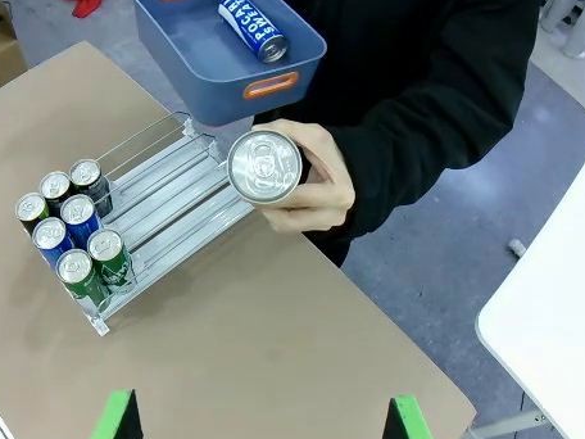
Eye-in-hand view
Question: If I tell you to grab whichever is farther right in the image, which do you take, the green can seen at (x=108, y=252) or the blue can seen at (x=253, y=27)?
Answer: the blue can

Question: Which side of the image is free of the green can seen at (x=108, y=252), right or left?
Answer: right

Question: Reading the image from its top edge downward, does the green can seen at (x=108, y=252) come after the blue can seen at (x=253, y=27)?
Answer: yes

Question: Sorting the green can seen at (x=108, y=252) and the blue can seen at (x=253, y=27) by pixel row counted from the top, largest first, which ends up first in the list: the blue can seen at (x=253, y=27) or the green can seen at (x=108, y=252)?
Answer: the green can

